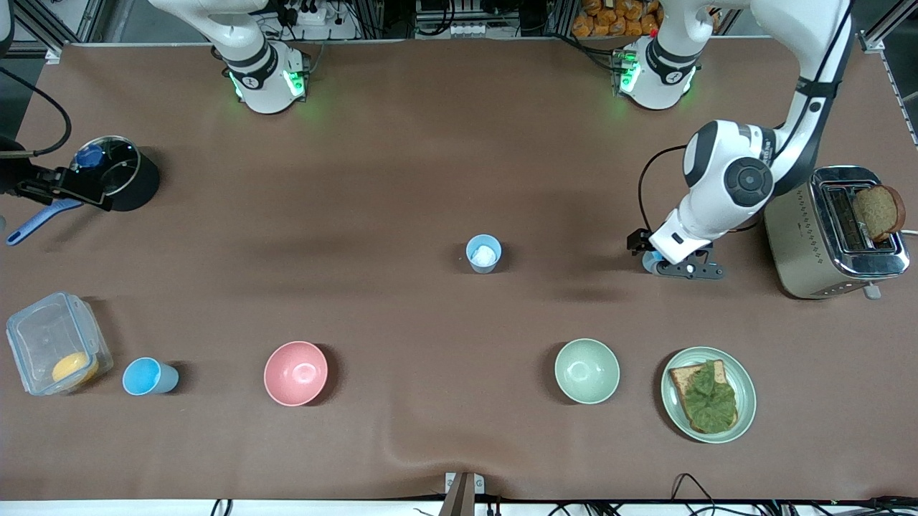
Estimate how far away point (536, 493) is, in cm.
93.5
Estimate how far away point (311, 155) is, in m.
1.232
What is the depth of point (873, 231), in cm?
94.1
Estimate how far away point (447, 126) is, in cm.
124.2
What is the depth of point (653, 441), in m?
0.976
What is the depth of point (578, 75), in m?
1.306
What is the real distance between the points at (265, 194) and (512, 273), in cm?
66.1
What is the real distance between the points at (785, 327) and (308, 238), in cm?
113.3
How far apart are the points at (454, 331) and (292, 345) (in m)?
0.356
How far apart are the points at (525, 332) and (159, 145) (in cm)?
107.9
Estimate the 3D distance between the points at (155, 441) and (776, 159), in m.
1.278
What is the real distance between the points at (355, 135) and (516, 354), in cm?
70.8
